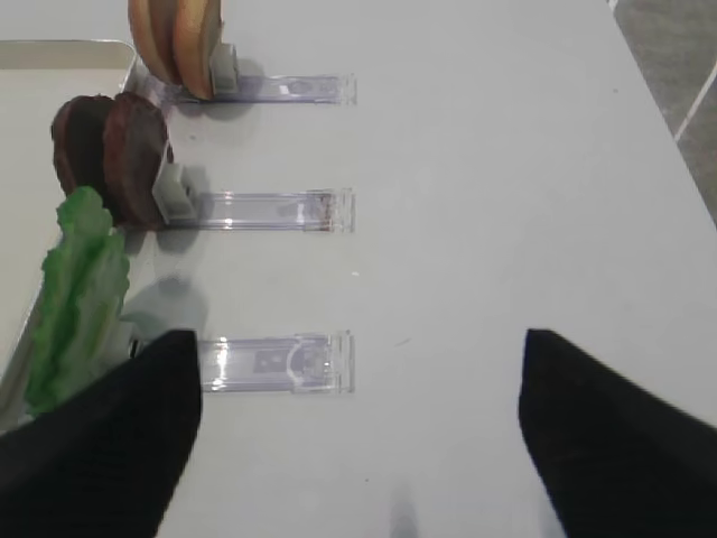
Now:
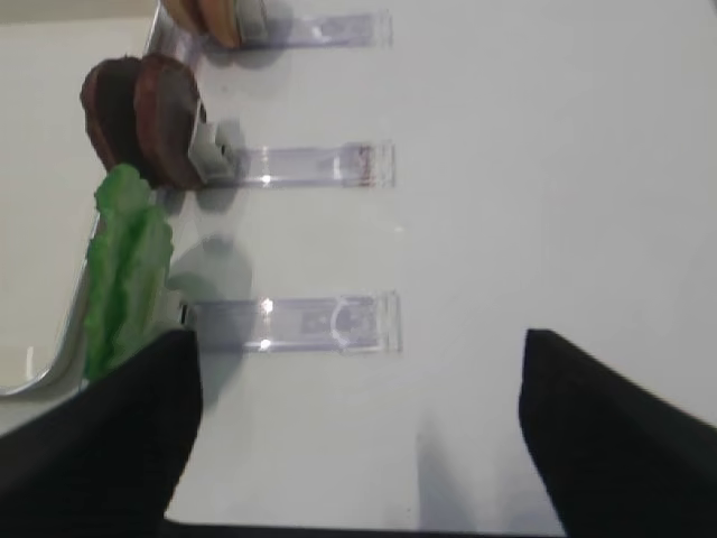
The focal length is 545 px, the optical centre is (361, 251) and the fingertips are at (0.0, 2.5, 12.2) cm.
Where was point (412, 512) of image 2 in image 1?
out of view
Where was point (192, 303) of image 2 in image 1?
[142, 339]
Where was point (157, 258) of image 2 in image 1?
[112, 286]
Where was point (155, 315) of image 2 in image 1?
[104, 344]
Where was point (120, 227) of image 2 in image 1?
[78, 245]
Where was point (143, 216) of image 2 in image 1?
[103, 240]
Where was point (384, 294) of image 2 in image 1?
[339, 333]
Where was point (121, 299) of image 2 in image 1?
[73, 316]
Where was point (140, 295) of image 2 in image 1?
[92, 318]
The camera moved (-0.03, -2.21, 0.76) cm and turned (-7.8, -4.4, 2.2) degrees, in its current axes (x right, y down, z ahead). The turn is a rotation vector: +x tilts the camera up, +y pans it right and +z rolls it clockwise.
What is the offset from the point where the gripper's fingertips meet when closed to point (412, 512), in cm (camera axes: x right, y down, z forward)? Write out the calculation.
In image 1: out of view, so can't triangulate
Depth by eye ~ 29.4 cm
Right of the camera ~ 2.7 cm
Down from the camera ~ 13.9 cm
Offset = (right, down, depth) - fingertips = (2.7, 13.9, 29.4) - (0.0, 2.5, 12.2) = (2.7, 11.4, 17.2) cm
Would closing now pinch that exact spot? no
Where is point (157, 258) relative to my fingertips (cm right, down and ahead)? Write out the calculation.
In image 1: (112, 286)
Lens distortion: small
Corrected for the turn = (112, 286) rotated by (7.8, 4.4, -2.2) degrees = (161, 220)
Parallax in y = 220 - 258 = -38 px
Pixels from centre = 220 - 251 = -31 px
Depth = (focal length * move down - pixels from centre * move ahead) / parallax = (545 * (-2.21) - (-31) * 0.76) / (-38) = (-1204.45 - (-23.56)) / (-38) = -1180.89 / (-38) = 31.1 cm
Right of the camera = (x - centre x) * depth / focal length = (157 - 361) * 31.1 / 545 = -11.6 cm
Down from the camera = (y - centre y) * depth / focal length = (258 - 251) * 31.1 / 545 = 0.4 cm
Offset = (right, down, depth) - fingertips = (-11.6, 0.4, 31.1) - (0.0, 2.5, 12.2) = (-11.6, -2.1, 18.9) cm
Would closing now pinch that exact spot? no
